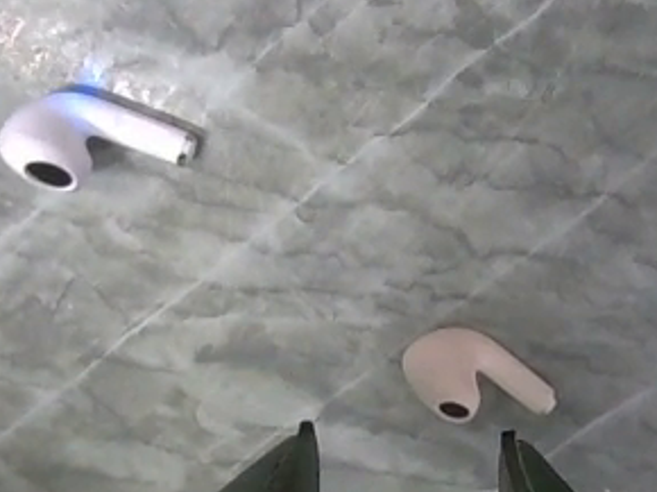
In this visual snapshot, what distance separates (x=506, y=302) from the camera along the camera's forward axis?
17.0 cm

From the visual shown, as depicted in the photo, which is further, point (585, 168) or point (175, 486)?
point (175, 486)

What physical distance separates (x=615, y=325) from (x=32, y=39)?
0.386 feet

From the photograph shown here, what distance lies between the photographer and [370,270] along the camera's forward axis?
17.1 centimetres

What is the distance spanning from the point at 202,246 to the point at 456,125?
0.053 meters

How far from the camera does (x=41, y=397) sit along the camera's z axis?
0.619 feet

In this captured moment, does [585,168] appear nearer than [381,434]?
Yes

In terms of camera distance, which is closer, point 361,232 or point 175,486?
point 361,232

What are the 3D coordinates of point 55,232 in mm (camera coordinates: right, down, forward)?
(-51, -2, 176)

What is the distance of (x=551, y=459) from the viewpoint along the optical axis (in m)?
0.181

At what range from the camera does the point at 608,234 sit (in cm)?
16.4

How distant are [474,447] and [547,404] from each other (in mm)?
19

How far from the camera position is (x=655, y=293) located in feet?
0.546

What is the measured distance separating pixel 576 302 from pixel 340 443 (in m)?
0.057

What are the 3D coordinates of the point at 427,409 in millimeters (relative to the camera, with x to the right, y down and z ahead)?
(20, 33, 180)

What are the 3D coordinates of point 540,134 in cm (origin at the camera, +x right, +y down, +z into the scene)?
(3.8, -2.0, 15.9)

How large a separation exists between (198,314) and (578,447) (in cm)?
8.3

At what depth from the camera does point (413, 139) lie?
0.162 metres

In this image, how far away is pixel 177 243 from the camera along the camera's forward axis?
0.174 metres

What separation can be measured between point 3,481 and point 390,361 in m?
0.089

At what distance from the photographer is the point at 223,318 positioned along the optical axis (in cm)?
17.8
